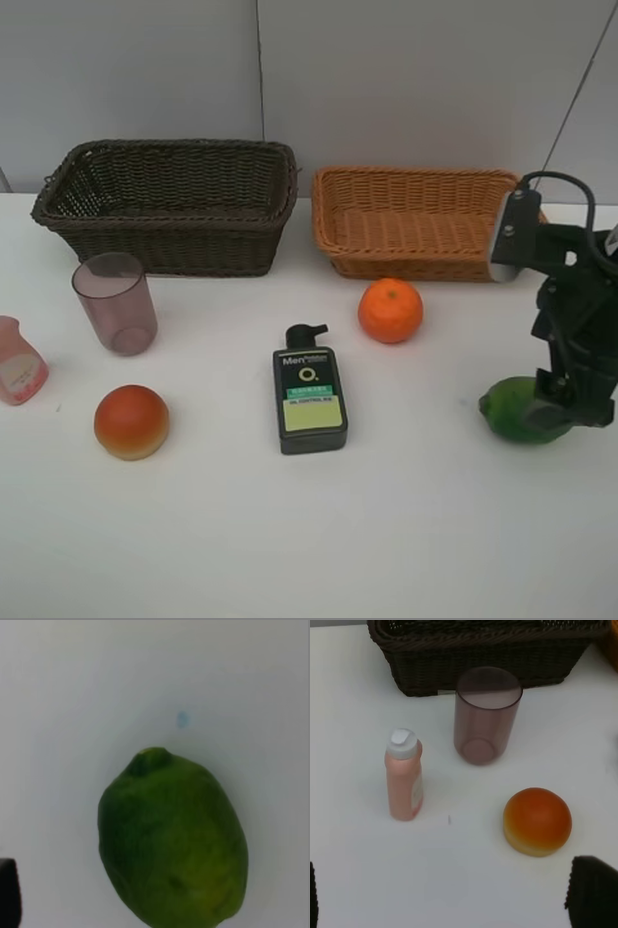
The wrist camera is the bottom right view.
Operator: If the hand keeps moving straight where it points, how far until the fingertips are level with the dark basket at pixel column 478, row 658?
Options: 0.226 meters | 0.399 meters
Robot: 0.399 meters
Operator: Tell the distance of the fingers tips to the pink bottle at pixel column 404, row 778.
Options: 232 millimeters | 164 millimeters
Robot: 232 millimeters
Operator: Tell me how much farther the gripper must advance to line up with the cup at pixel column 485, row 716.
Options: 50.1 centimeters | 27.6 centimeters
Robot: 27.6 centimeters
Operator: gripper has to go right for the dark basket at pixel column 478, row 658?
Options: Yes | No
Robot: Yes
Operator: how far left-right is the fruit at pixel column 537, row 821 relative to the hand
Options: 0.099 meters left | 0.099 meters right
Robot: 0.099 meters right
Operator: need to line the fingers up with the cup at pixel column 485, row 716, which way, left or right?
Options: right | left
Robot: right
